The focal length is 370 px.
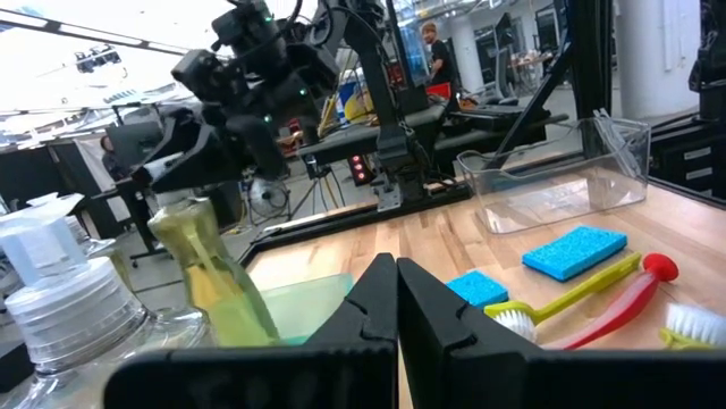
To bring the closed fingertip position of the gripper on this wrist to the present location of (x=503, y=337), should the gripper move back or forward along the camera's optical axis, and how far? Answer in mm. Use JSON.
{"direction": "back", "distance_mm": 48}

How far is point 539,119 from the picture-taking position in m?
0.757

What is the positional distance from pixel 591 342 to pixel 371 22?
596mm

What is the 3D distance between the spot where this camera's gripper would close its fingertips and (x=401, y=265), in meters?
0.013

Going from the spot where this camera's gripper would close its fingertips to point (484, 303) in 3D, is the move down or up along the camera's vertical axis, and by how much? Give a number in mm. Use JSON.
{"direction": "down", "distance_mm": 80}

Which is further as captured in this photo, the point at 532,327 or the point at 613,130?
the point at 613,130

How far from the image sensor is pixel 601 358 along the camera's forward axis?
0.036 meters

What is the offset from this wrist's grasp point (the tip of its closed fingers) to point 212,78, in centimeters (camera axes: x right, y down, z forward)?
(-14.6, -13.4, 21.5)

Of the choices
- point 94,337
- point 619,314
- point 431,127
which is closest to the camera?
point 94,337

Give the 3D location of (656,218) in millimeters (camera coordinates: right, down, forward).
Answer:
(369, 13, 463)

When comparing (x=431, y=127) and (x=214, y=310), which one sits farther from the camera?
(x=431, y=127)

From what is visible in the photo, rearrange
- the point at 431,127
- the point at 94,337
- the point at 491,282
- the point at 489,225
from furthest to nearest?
1. the point at 431,127
2. the point at 489,225
3. the point at 491,282
4. the point at 94,337

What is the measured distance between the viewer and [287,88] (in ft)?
1.326

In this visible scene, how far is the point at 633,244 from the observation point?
0.429 metres

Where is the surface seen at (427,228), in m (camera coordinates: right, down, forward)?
(0.104, 0.035, 0.631)

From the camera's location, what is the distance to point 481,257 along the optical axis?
498mm

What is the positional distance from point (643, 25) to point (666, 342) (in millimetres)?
4106

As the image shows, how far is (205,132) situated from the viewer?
13.67 inches

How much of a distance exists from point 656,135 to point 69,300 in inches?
33.26

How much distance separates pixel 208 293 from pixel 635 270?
1.453 ft

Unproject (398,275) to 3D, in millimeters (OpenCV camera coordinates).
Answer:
(8, 17, 91)

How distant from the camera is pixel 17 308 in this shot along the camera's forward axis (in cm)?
10.4

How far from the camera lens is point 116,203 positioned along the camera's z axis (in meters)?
3.881

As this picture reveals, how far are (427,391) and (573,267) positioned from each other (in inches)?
15.74

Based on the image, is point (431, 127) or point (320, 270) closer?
point (320, 270)

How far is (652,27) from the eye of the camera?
3.190 meters

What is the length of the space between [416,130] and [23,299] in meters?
0.890
